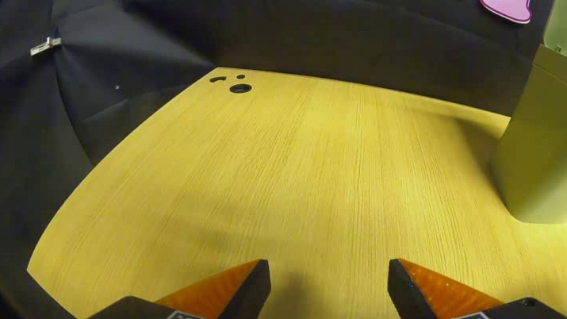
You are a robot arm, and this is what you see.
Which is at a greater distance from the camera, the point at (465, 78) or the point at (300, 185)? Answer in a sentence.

Of the pair the point at (465, 78) and the point at (300, 185), the one farther out is the point at (465, 78).

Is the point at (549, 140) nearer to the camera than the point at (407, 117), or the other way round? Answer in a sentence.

Of the point at (407, 117) and the point at (549, 140), the shallower in depth is the point at (549, 140).

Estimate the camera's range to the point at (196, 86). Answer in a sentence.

The camera is separated from the point at (196, 86) by 626 mm.

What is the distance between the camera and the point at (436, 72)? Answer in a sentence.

Along the camera's viewing axis, the point at (436, 72) is 509 mm out.

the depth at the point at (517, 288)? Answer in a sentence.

The camera is separated from the point at (517, 288) by 177 mm.

